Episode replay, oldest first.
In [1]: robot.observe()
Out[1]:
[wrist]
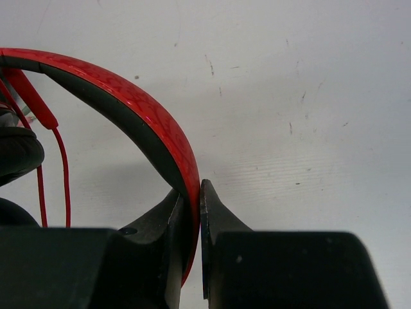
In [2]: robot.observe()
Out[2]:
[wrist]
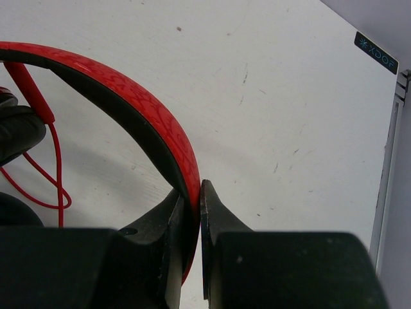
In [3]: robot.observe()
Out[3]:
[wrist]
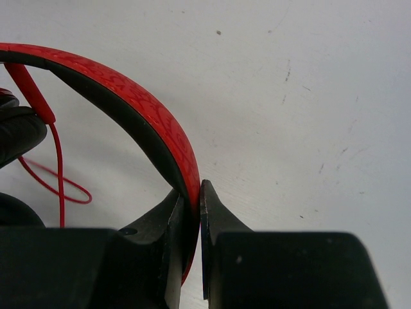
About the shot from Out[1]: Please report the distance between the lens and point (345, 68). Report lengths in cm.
31.0 centimeters
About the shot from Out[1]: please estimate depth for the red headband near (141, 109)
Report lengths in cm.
10.3 centimeters
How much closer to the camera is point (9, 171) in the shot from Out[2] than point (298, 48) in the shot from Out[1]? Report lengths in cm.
8.3 centimeters
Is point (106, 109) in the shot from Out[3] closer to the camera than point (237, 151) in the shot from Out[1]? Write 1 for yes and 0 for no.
1
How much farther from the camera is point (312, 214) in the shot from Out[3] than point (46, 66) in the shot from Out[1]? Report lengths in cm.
21.3 centimeters
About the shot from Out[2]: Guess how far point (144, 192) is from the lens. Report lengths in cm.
28.1 centimeters
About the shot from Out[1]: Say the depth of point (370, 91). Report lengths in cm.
30.0 centimeters
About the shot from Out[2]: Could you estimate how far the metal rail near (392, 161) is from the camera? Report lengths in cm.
44.3 centimeters
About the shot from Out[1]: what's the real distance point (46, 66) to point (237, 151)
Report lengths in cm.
24.4 centimeters
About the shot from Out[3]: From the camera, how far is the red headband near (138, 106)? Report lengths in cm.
10.3 centimeters
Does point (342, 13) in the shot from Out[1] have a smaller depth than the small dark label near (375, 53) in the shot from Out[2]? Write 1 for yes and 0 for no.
1
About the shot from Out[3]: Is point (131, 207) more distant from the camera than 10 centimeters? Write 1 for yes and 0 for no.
1
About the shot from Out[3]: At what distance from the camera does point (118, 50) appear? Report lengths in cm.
32.2 centimeters
